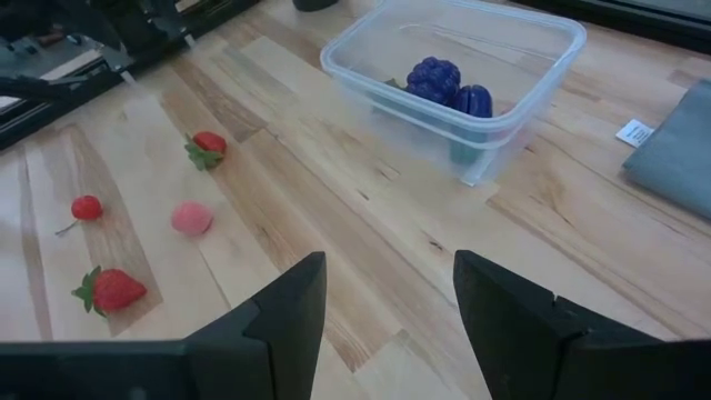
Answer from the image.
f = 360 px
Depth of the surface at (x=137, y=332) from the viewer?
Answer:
28.1 cm
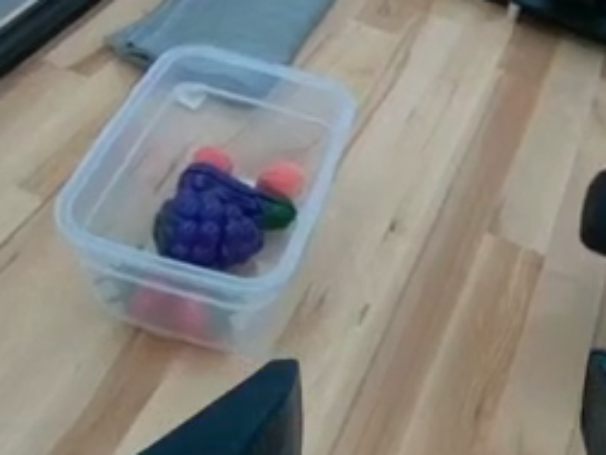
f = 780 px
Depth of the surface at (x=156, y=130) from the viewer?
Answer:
56.0 cm
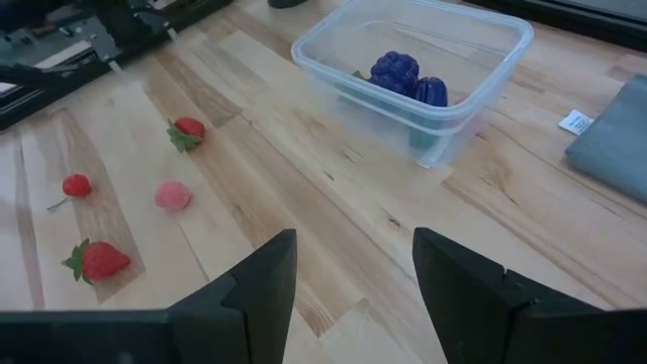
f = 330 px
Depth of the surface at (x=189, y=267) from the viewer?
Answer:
28.6 cm
